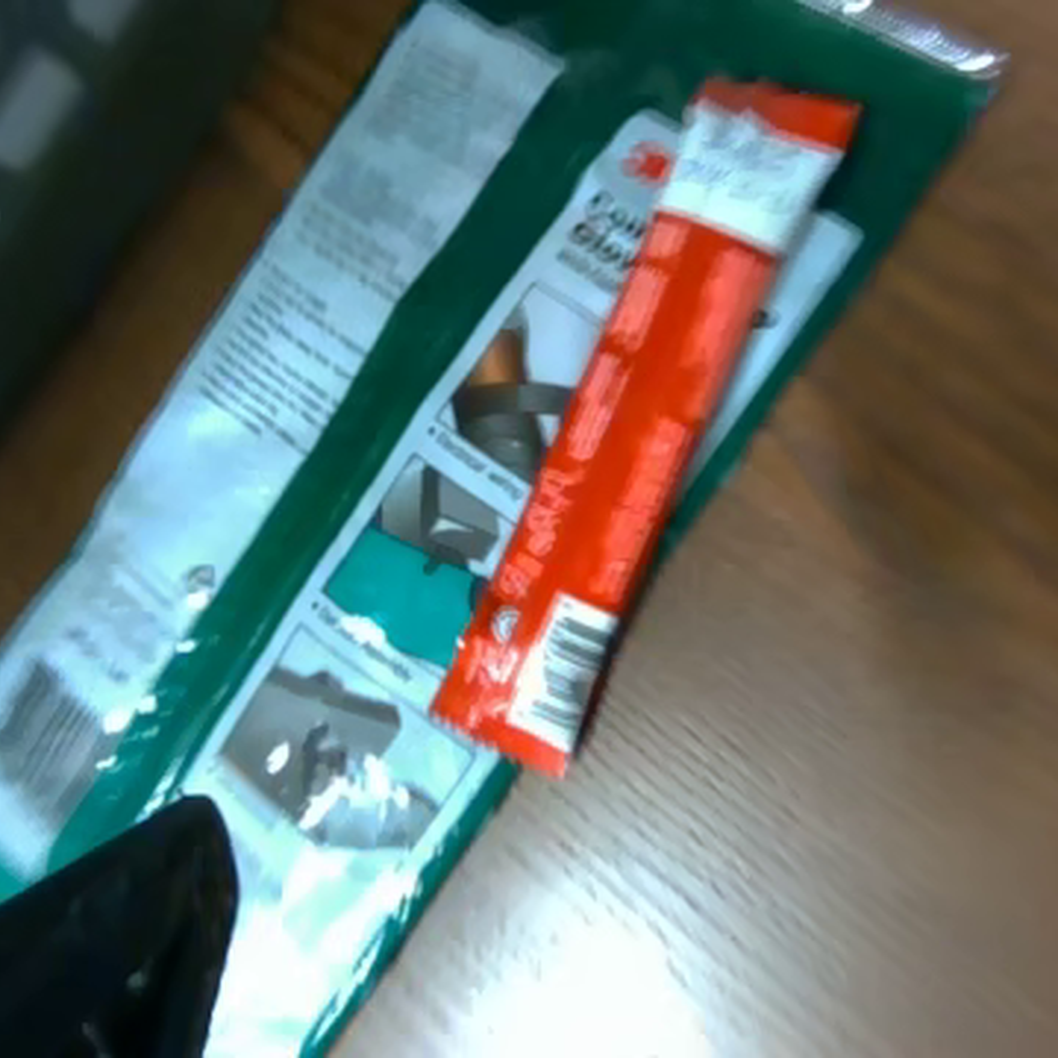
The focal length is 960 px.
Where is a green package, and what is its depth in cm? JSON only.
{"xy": [218, 665], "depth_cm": 22.5}
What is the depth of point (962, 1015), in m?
0.19
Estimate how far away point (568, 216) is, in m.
0.21
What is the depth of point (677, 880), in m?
0.21
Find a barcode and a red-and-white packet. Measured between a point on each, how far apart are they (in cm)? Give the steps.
Barcode: pixel (583, 627), depth ≈ 20.5 cm
Red-and-white packet: pixel (765, 133), depth ≈ 20.1 cm
Difference in the image plane ≈ 11.1 cm
Depth difference = 20.5 - 20.1 = 0.4 cm
Straight-line distance = √(difference in the image plane² + depth difference²) = √(11.1² + 0.4²) = 11.1 cm
